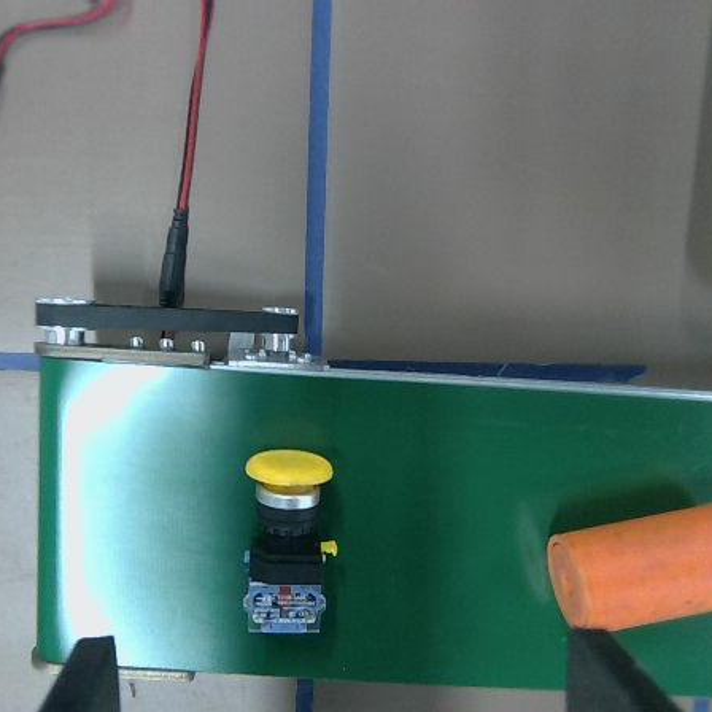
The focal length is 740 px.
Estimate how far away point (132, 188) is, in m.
0.396
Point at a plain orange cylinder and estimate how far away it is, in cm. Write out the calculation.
Position in the image: (673, 564)
Edge pixels: (649, 517), (669, 618)
Apparent span = sqrt((669 - 649)^2 + (618 - 517)^2) = 103 px
True span ≈ 4.5 cm
Distance = focal length * true span / apparent span = 740 * 4.5 / 103 = 32.3 cm
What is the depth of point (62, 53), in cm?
38.5
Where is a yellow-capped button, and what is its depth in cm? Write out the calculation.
Position in the image: (272, 468)
Edge pixels: (245, 468), (331, 468)
Apparent span = 331 - 245 = 86 px
True span ≈ 4.0 cm
Distance = focal length * true span / apparent span = 740 * 4.0 / 86 = 34.4 cm
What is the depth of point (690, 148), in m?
0.396
